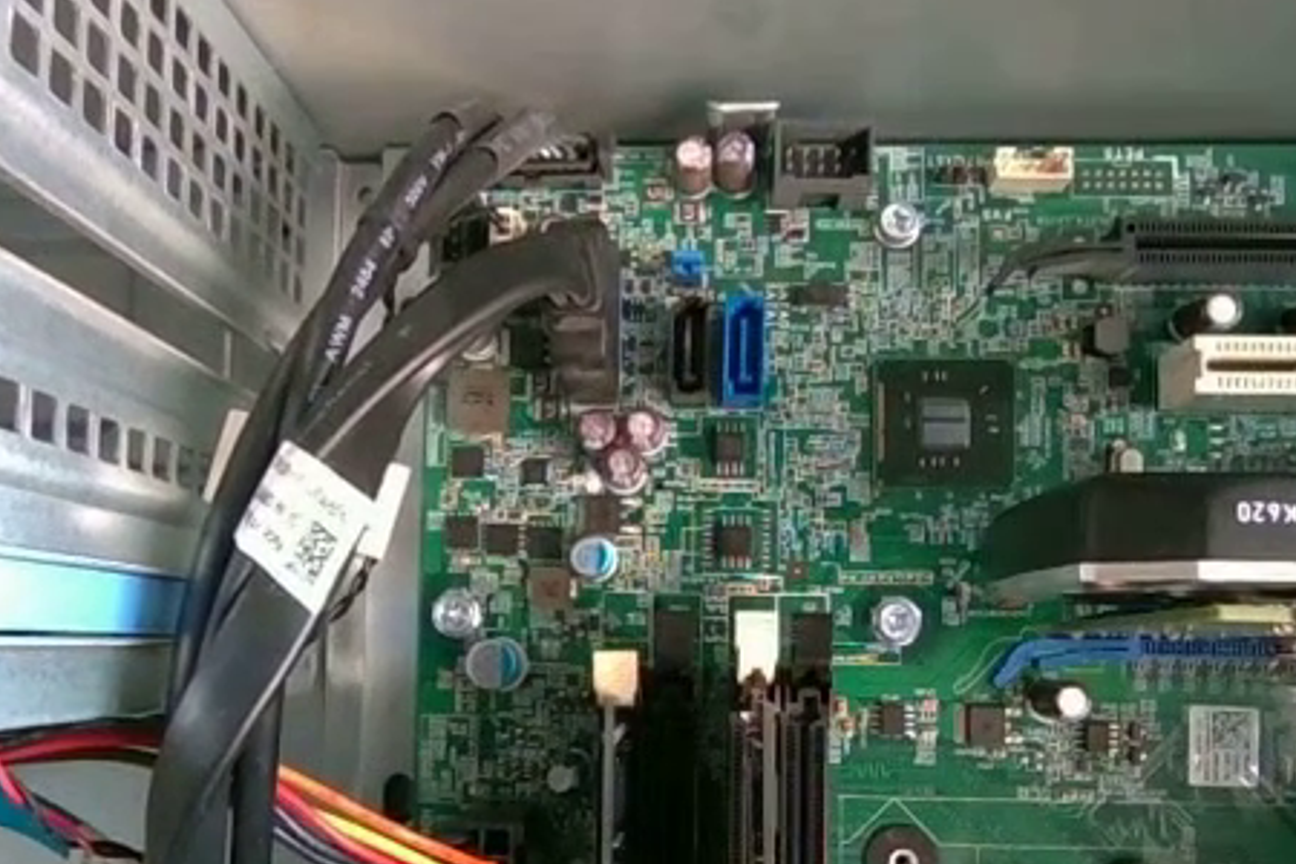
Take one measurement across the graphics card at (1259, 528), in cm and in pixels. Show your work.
True span ~ 1.2 cm
Opposite edges: (1259, 477), (1261, 592)
Span in the image = sqrt((1261 - 1259)**2 + (592 - 477)**2) = 115 px
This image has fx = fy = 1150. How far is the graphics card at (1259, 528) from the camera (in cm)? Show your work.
Depth = focal length * true span / span in the image = 1150 * 1.2 / 115 = 12.0 cm
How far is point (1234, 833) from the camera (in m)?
0.180
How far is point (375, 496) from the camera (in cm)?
13.0
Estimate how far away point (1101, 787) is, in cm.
18.1
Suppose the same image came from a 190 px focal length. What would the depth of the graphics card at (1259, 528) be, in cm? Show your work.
Depth = focal length * true span / span in the image = 190 * 1.2 / 115 = 2.0 cm
